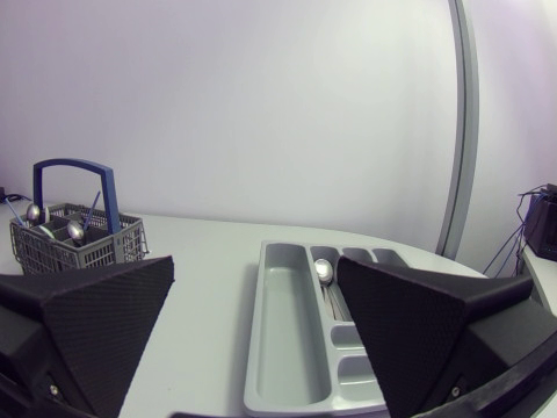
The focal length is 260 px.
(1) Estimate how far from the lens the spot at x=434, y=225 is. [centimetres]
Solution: 87.6 cm, roughly.
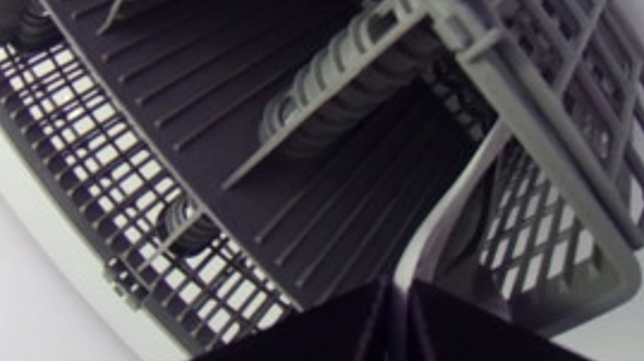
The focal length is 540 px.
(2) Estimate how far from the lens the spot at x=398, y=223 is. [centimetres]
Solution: 15.2 cm, roughly.
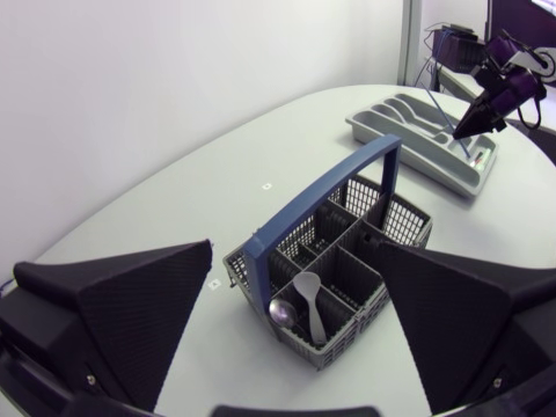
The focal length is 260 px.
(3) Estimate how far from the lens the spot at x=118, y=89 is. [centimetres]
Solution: 46.5 cm, roughly.
